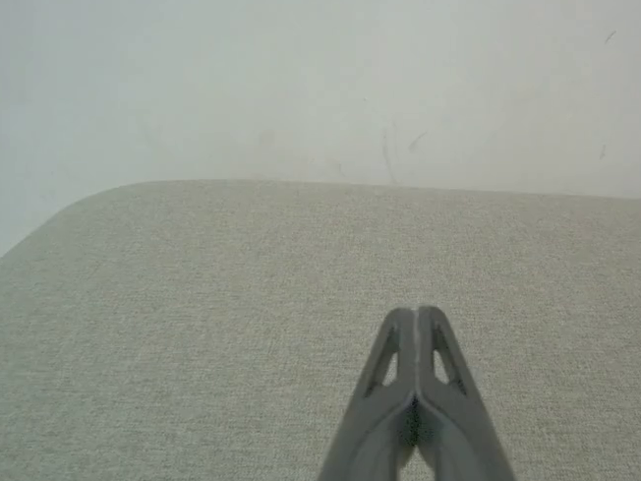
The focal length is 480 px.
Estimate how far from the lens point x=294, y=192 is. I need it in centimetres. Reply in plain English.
Estimated at 45.4 cm.
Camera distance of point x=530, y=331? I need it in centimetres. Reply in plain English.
About 25.2 cm.
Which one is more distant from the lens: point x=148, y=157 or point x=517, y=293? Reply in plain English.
Point x=148, y=157, by depth.
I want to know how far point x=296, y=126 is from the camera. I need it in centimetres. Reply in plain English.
I'd estimate 59.6 cm.
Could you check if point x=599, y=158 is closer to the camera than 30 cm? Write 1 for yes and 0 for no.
0
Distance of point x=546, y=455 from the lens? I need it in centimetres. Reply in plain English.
Roughly 19.2 cm from the viewpoint.
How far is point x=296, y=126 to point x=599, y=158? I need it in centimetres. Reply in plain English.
37.1 cm or so.
